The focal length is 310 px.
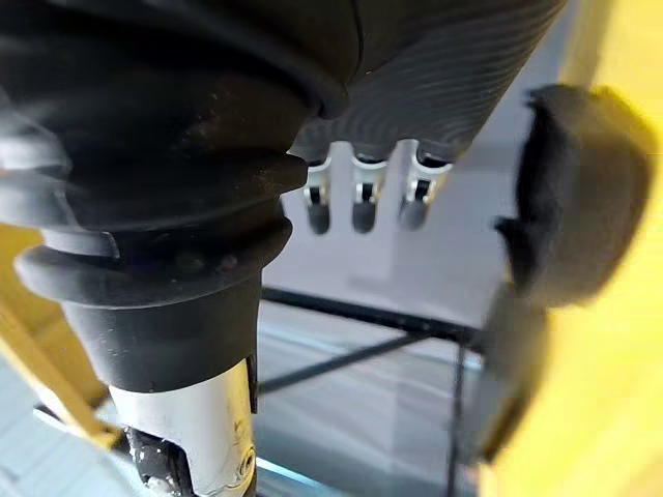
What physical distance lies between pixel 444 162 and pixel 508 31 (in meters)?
0.064

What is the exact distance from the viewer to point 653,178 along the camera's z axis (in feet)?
0.532

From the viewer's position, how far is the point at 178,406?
0.067 metres

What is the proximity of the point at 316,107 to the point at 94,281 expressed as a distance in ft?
0.174

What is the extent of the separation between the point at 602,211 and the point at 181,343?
0.732 ft

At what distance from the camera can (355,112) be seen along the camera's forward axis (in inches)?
3.74

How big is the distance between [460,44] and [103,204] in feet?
0.252

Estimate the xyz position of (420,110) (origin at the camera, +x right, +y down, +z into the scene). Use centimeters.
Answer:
(2.8, -4.4, 9.1)

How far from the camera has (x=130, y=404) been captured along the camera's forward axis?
6.7cm

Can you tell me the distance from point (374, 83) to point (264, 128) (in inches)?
1.62

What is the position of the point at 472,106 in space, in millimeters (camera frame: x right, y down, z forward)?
(42, -44, 88)

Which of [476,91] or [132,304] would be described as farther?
[476,91]

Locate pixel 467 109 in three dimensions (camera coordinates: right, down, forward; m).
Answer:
(0.041, -0.044, 0.089)

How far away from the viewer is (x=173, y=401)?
0.219 feet

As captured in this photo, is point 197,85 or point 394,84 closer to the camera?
point 197,85

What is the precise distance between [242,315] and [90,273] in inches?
1.12

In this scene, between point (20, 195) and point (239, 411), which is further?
point (239, 411)

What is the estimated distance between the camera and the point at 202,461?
0.076 metres

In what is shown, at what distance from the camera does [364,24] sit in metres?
0.059

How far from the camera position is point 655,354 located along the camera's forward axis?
168 millimetres

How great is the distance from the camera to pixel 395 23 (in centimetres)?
6.1
